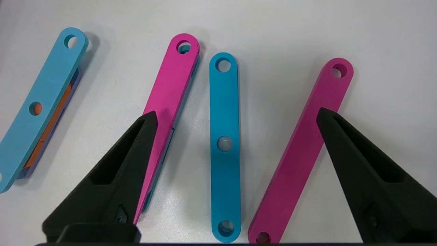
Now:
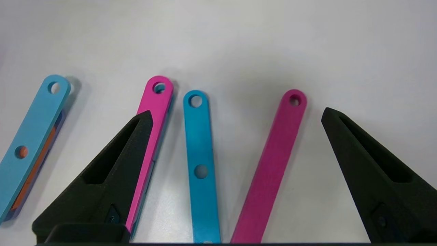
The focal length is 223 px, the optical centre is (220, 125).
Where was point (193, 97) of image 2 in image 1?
[220, 61]
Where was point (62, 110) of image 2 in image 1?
[79, 67]
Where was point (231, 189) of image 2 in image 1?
[257, 165]
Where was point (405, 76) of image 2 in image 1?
out of view
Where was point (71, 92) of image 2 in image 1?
[88, 48]
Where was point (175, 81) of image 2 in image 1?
[202, 41]
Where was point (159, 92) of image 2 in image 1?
[183, 52]
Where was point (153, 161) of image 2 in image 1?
[173, 128]
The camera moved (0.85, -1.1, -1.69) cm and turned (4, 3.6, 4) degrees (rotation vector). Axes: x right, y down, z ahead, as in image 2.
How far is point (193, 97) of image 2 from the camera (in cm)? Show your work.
Same point in image 1: (220, 61)
Lens distortion: small
Corrected for the turn = (220, 61) rotated by (-4, -3.6, -4) degrees = (202, 78)
Disparity in y = 78 - 97 = -19 px
Pixels from centre = 78 - 125 = -47 px
Depth = (focal length * move down - pixels from centre * move ahead) / disparity = (223 * (-1.1) - (-47) * (-1.69)) / (-19) = (-245.3 - 79.43) / (-19) = -324.73 / (-19) = 17.1 cm
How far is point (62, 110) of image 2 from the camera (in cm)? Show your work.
Same point in image 1: (79, 67)
Lens distortion: small
Corrected for the turn = (79, 67) rotated by (-4, -3.6, -4) degrees = (57, 92)
Disparity in y = 92 - 110 = -18 px
Pixels from centre = 92 - 125 = -33 px
Depth = (focal length * move down - pixels from centre * move ahead) / disparity = (223 * (-1.1) - (-33) * (-1.69)) / (-18) = (-245.3 - 55.77) / (-18) = -301.07 / (-18) = 16.7 cm
